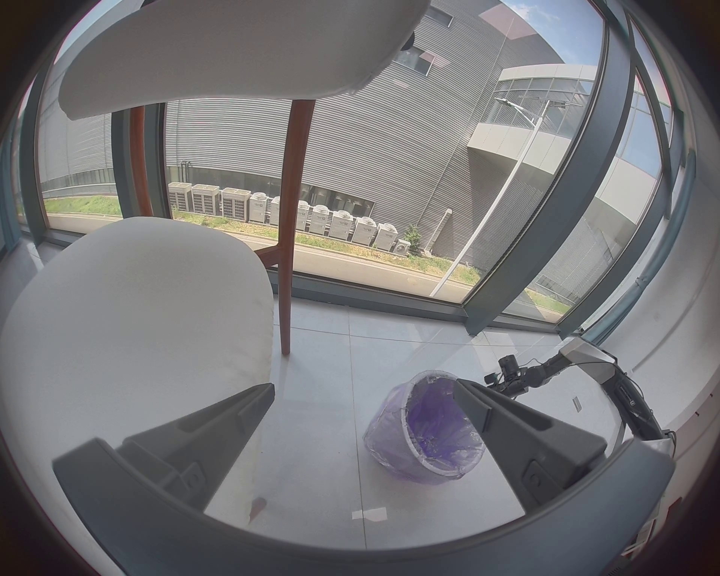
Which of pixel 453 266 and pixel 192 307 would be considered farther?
pixel 453 266

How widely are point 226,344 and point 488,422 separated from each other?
0.537 ft

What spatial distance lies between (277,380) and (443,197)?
75.3 cm

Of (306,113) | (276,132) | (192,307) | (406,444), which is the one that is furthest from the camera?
(276,132)

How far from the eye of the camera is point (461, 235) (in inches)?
26.31

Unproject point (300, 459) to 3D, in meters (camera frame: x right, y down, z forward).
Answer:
(-0.147, 0.414, 0.362)

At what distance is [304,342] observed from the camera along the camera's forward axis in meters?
0.594

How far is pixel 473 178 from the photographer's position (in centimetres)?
52.2

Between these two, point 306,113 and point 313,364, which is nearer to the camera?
point 306,113

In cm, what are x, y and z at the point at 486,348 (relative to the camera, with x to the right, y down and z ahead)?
(62.1, 29.8, 83.8)

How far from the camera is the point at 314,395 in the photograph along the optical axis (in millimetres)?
492

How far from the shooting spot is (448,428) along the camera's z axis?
382 mm

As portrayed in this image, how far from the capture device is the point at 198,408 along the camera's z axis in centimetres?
8.6

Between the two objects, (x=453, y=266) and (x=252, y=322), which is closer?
(x=252, y=322)

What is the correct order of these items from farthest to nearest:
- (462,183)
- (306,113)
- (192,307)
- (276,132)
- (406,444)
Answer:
(462,183), (276,132), (406,444), (306,113), (192,307)

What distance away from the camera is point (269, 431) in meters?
0.386

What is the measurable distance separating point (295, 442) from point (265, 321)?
0.425 m

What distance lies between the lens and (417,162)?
0.491m

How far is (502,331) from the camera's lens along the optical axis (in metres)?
0.989

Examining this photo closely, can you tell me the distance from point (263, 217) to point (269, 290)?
486 mm

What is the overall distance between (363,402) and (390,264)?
49.0 cm

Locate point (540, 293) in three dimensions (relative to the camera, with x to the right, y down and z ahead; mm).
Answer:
(1177, 29, 991)

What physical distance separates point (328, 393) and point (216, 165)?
74.8cm
